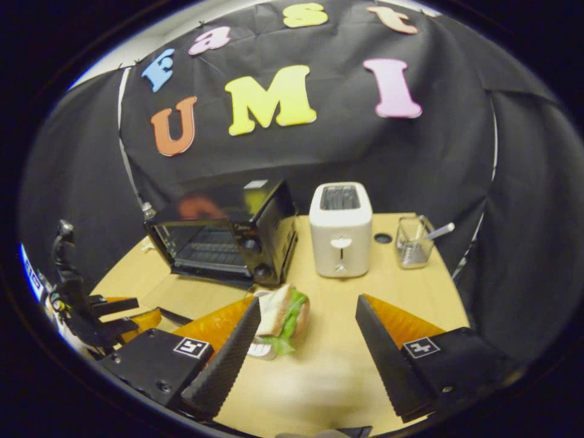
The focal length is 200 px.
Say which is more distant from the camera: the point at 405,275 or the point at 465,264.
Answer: the point at 465,264
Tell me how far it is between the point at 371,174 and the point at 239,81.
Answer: 68.2 centimeters
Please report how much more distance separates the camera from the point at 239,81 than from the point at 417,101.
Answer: 12.0 centimeters
